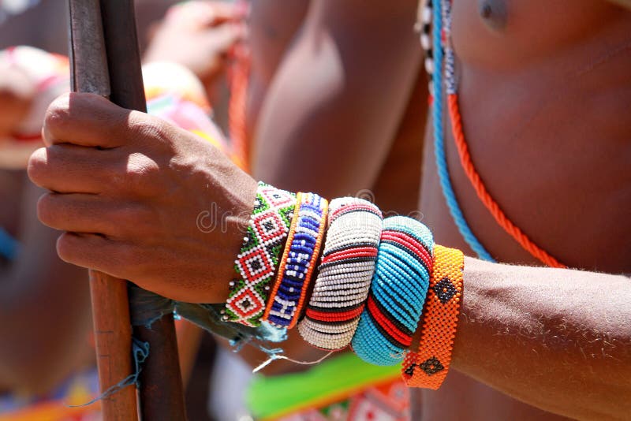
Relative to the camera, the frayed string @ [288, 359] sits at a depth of 56.4 cm.
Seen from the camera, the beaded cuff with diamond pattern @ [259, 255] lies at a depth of 51.8 cm.
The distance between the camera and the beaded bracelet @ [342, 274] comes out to 51.8 cm.
